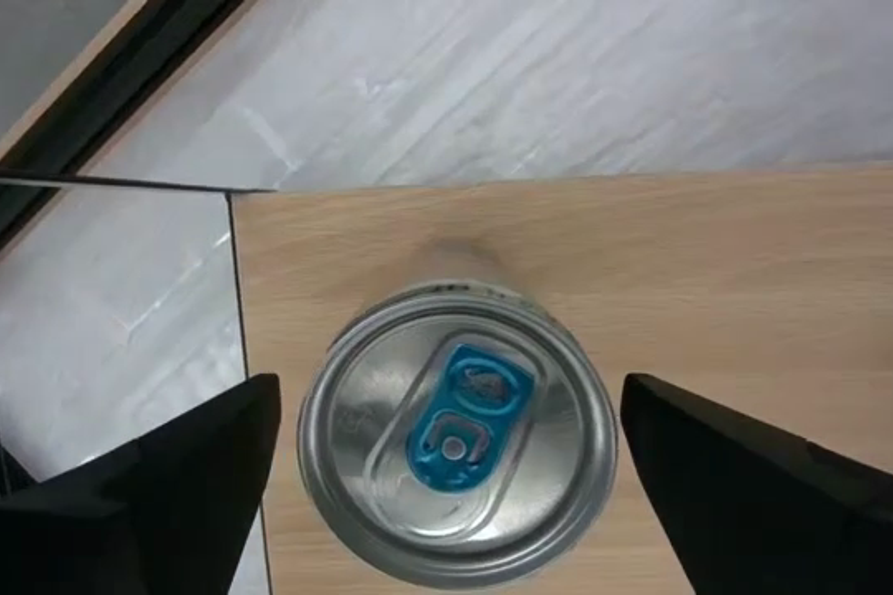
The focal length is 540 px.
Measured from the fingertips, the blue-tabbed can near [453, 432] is 2 centimetres away.
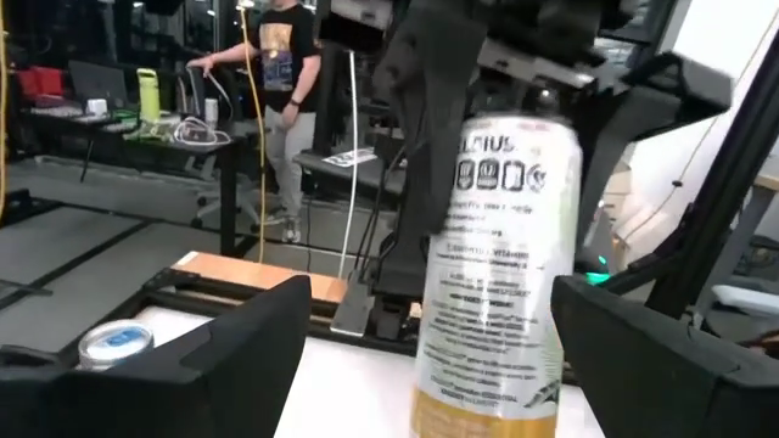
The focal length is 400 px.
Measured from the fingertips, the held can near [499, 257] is 4 centimetres away.
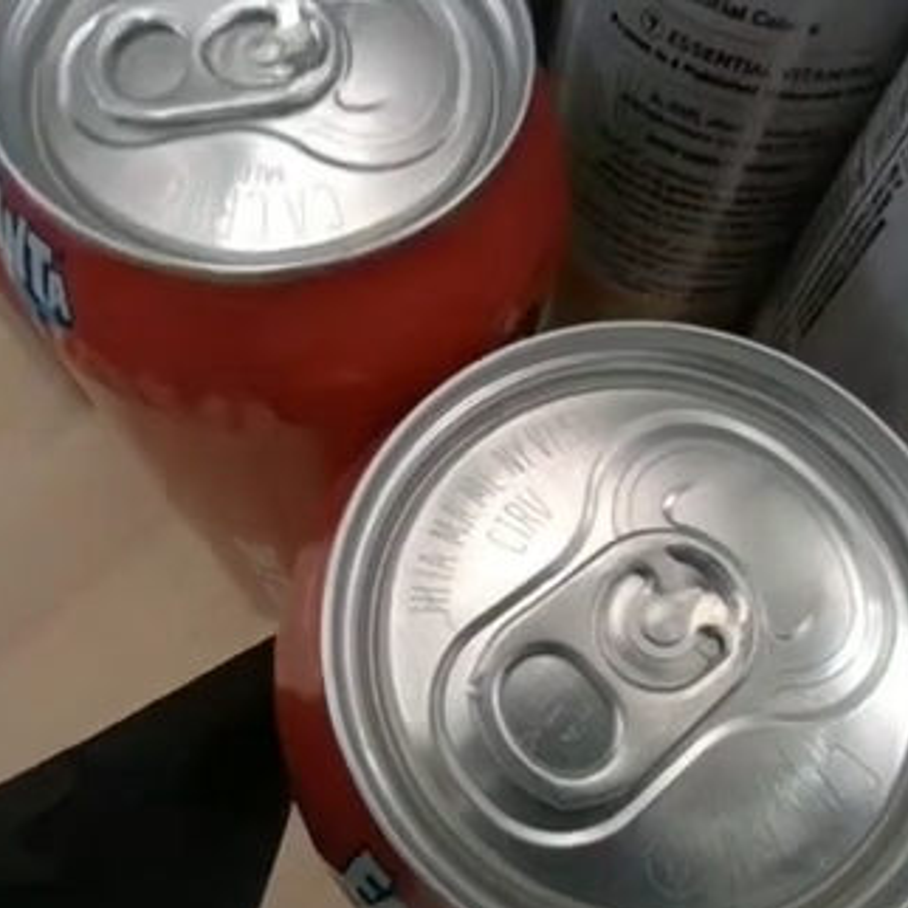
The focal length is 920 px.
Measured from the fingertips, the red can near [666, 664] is 4 centimetres away.
